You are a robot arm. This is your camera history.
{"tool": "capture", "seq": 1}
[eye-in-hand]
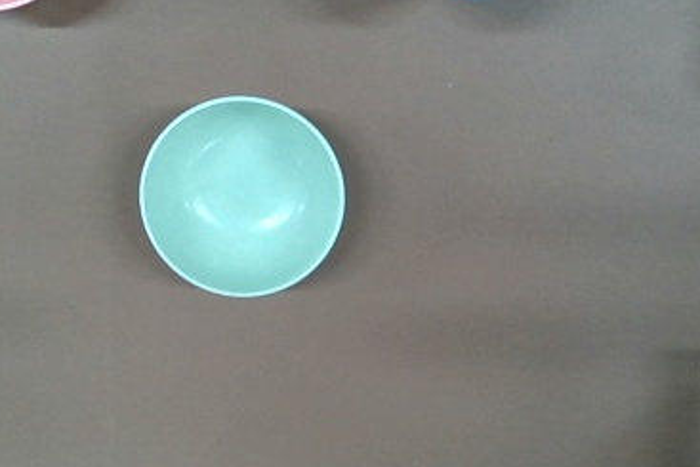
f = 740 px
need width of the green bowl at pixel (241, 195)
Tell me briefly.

roughly 138 millimeters

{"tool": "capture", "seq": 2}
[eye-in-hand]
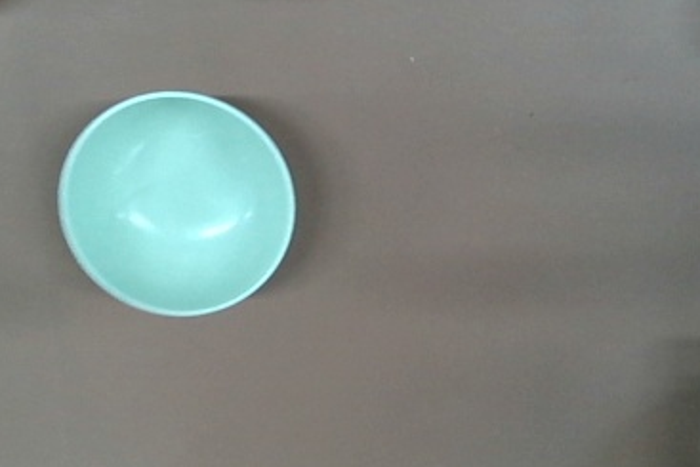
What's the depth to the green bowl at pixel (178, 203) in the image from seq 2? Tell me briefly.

Close to 471 millimeters.

